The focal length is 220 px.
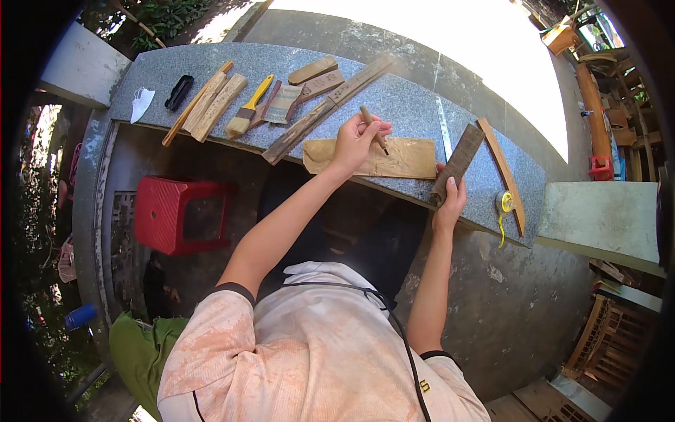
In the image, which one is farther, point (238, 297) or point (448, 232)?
point (448, 232)

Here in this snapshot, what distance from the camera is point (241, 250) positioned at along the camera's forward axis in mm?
345

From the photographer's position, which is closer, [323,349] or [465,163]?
[323,349]

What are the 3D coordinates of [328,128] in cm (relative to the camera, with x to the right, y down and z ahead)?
(-3.2, -20.9, 47.3)

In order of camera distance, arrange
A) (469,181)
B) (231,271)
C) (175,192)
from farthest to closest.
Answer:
(175,192)
(469,181)
(231,271)

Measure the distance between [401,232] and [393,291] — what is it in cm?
17.3

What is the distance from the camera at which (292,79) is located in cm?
43.6

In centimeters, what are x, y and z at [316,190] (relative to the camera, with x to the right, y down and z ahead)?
(-4.6, -4.9, 38.8)

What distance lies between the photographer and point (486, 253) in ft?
4.28

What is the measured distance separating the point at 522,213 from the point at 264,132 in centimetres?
80.5

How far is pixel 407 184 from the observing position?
49.5 centimetres

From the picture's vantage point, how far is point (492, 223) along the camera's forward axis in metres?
0.53

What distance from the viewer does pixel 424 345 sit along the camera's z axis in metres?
0.38

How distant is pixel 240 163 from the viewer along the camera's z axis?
107.6cm

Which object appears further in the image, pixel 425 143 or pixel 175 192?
pixel 175 192

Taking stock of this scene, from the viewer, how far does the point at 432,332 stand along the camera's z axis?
15.60 inches

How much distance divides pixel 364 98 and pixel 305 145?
0.19 m

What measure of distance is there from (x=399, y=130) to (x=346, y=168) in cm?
20.7

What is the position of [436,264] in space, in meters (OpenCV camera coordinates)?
(0.213, 0.105, 0.443)

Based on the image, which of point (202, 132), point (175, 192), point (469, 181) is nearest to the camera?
point (202, 132)

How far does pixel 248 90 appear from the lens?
1.476ft

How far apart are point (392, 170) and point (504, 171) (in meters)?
0.39

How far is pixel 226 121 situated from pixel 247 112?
0.240 feet
